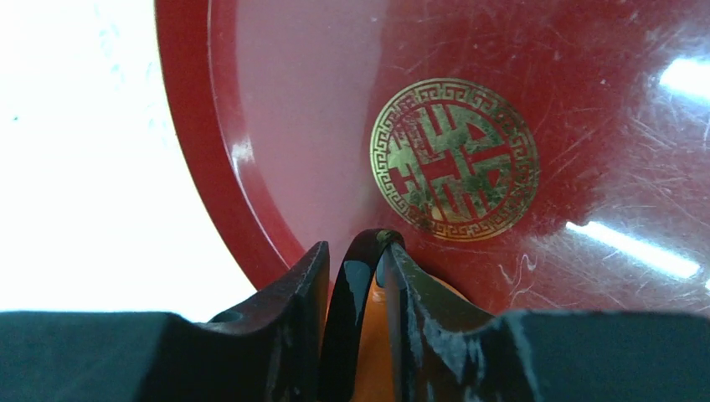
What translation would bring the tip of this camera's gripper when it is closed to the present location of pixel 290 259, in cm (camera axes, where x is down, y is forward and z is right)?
(1.7, 8.9, -4.4)

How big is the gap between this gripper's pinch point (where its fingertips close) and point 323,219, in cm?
5.8

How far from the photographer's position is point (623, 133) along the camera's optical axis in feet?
0.360

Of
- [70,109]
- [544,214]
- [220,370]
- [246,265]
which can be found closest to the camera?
[220,370]

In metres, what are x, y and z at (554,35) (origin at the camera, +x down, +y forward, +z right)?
(-0.051, 0.109, 0.060)

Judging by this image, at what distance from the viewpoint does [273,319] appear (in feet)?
0.231

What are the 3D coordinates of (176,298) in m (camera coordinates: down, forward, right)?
(0.105, 0.407, -0.206)

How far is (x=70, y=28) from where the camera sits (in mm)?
272

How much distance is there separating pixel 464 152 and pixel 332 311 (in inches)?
3.06

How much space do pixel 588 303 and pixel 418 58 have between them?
11.5 centimetres

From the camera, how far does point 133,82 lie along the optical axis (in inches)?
10.11

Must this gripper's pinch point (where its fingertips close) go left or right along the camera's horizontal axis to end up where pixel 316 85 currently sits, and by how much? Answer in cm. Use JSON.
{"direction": "left", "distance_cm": 1.9}

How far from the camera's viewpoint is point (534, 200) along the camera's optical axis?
134 mm

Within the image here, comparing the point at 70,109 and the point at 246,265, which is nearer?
the point at 246,265

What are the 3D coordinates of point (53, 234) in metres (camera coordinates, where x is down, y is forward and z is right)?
(0.043, 0.531, -0.453)

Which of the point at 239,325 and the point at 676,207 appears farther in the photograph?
the point at 676,207

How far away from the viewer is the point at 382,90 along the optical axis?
14.9 centimetres

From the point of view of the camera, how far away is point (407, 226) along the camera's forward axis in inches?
6.81

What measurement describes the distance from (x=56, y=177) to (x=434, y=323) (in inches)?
21.79

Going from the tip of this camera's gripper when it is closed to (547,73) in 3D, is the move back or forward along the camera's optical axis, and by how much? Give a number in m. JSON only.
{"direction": "back", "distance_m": 0.035}

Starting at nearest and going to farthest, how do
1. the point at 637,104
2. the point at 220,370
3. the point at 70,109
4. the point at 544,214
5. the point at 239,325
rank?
the point at 220,370, the point at 239,325, the point at 637,104, the point at 544,214, the point at 70,109

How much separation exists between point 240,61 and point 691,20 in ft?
0.574

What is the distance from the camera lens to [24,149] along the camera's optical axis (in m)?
0.456

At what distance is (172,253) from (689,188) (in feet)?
1.240

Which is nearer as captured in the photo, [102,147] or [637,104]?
[637,104]

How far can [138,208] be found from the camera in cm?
35.2

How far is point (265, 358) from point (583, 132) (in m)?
0.116
